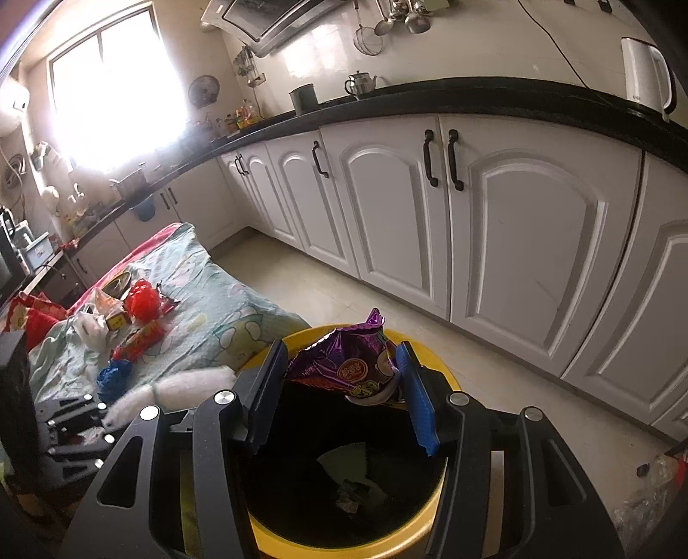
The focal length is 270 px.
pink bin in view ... false
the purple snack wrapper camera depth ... 4.1 inches
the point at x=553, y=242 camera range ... 14.7 inches
